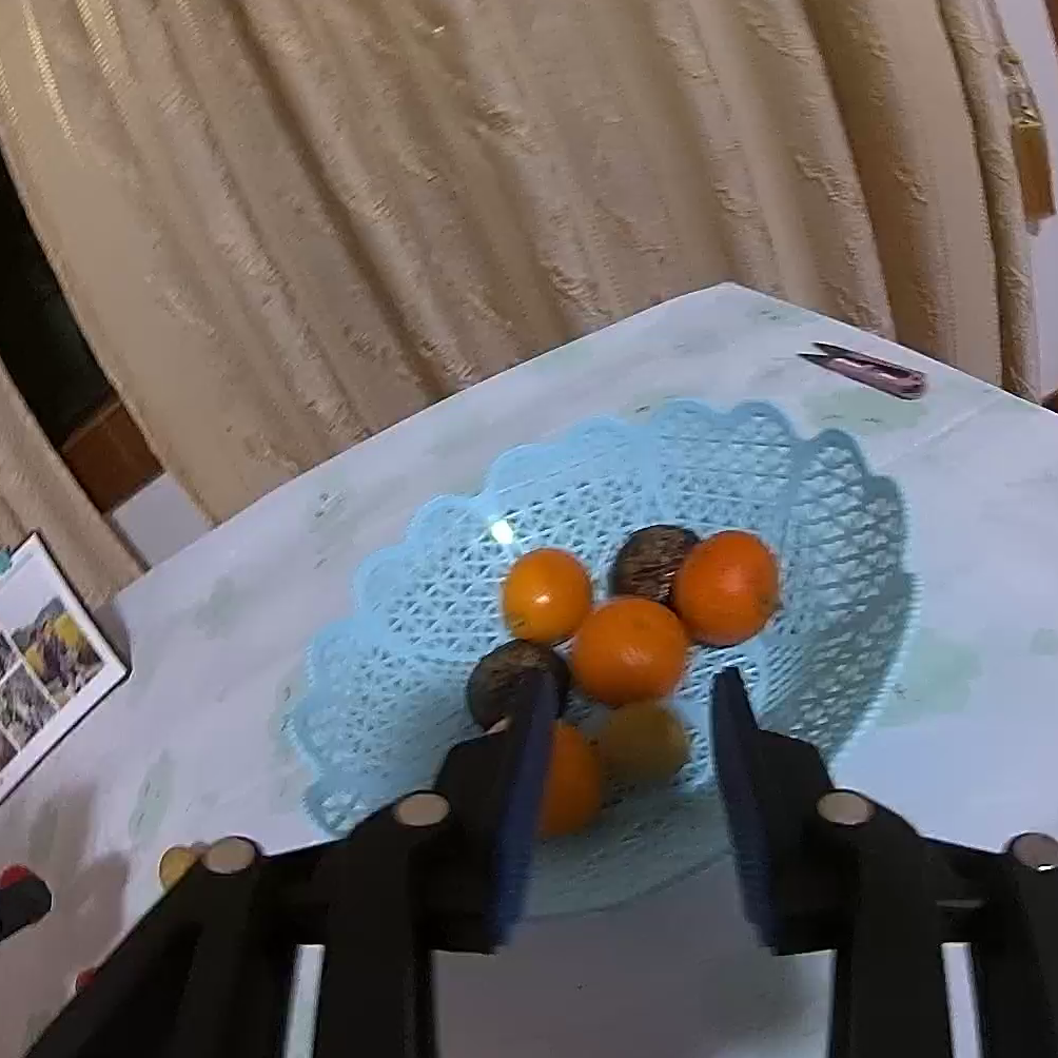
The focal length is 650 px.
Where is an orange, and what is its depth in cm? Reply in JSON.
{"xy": [729, 574], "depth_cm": 21.2}
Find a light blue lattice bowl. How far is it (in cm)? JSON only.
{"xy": [378, 712], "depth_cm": 22.3}
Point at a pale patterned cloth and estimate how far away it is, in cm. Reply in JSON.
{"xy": [232, 71], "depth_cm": 48.6}
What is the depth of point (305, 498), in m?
0.48
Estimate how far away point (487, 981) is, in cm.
15.7
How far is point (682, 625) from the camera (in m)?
0.22
